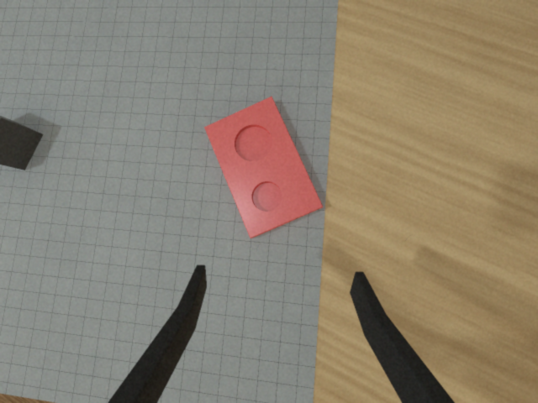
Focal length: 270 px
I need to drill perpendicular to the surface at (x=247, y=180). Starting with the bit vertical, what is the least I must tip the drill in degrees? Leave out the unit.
0
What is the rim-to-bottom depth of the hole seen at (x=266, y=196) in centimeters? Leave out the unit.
0.6
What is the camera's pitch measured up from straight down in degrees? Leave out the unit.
9
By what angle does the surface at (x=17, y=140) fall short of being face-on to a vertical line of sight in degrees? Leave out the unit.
90
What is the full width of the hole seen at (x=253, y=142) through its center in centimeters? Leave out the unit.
3.1
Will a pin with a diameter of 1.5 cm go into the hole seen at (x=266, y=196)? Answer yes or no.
yes
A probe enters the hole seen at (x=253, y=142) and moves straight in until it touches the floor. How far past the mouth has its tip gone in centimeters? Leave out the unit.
0.5
